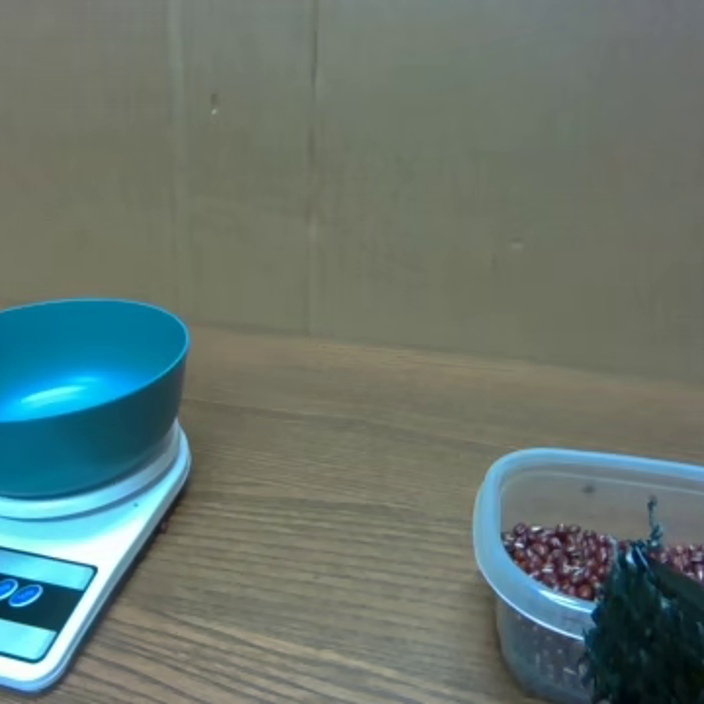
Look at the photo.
gripper tip distance to the platform at pixel [124, 532]: 11 inches
